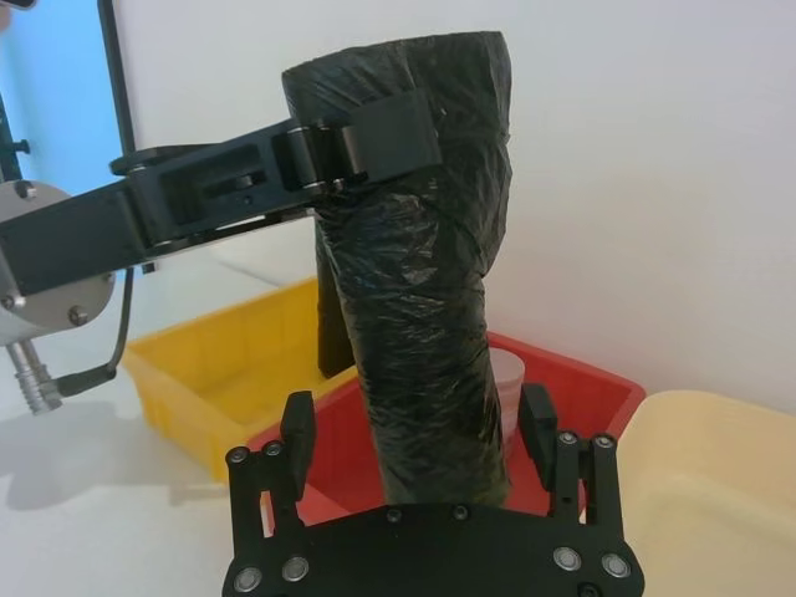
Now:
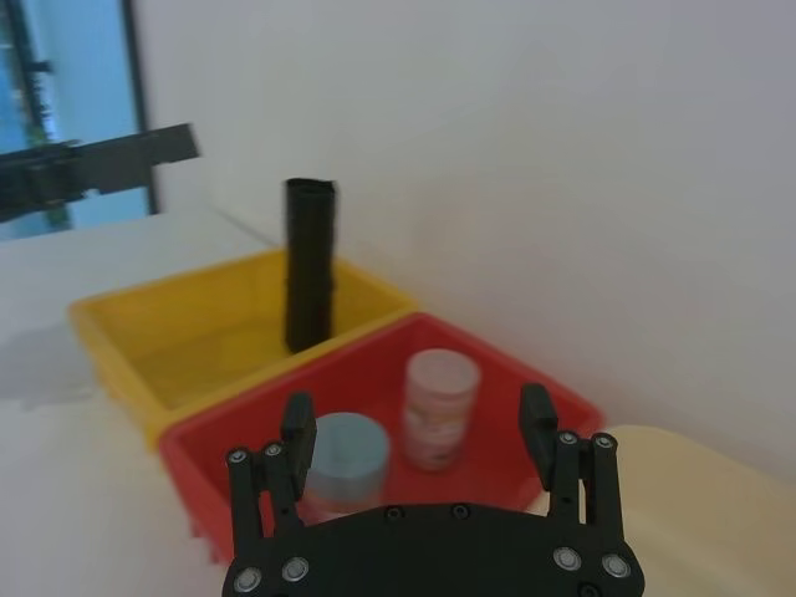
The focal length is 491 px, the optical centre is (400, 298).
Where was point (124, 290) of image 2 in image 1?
[166, 329]
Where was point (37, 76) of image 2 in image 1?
[16, 156]
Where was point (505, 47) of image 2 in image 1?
hidden
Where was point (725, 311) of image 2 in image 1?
[736, 278]
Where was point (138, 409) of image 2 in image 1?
[213, 429]
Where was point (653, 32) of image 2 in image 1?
[637, 47]
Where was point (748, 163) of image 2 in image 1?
[736, 145]
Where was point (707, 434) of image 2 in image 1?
[737, 396]
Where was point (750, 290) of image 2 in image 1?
[755, 255]
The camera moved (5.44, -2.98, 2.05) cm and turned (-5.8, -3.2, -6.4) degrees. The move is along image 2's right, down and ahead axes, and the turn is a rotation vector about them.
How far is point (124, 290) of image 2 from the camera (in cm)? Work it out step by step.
Same point in image 1: (166, 329)
Lens distortion: small
With the camera's turn undone = (166, 329) rotated by (5.8, 3.2, 6.4) degrees = (199, 255)
Shift in x = 199 − 124 = 75 px
Pixels from centre = 199 − 400 = -201 px
Depth = (focal length × move right − pixels from centre × move ahead) ÷ shift = (491 × 5.44 − (-201) × 2.05) ÷ 75 = (2671.04 − (-412.05)) ÷ 75 = 3083.09 ÷ 75 = 41.1 cm
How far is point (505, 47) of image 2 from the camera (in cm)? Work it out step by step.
Same point in image 1: hidden, so can't triangulate
Depth by eye ≈ 37.0 cm
